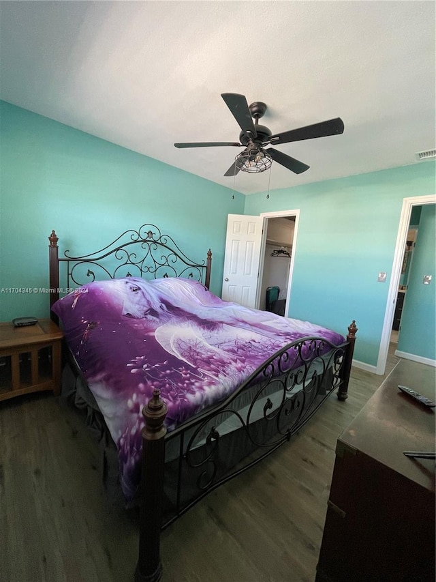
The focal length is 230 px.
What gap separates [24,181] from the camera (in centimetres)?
224

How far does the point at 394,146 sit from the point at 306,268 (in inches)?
71.9

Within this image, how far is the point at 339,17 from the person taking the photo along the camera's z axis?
3.96ft

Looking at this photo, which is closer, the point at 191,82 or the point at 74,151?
the point at 191,82

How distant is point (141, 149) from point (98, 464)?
320 cm

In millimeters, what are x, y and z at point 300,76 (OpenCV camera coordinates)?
(574, -1499, 1580)

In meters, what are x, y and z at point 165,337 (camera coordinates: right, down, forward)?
(-0.40, 0.35, 1.72)

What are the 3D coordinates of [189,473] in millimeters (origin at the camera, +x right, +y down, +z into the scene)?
(-145, 916, 1135)

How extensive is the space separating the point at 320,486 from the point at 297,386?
0.58 metres

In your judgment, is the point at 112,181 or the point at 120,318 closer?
the point at 120,318

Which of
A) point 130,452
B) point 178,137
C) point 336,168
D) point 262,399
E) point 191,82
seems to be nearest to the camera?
point 130,452

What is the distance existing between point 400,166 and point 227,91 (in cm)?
238

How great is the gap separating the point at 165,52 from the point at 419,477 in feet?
8.00

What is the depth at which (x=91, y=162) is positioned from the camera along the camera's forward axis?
8.57ft

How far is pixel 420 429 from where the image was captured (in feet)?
2.78

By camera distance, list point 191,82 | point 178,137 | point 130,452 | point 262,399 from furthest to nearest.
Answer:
point 178,137 → point 191,82 → point 262,399 → point 130,452

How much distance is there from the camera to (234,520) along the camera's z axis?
118 cm

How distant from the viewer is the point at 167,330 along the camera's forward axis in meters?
1.88

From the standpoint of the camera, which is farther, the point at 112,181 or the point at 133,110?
the point at 112,181

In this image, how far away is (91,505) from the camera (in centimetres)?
119

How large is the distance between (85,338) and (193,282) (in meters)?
1.62

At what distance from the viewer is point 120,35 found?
4.57 ft

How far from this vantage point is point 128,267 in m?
3.06
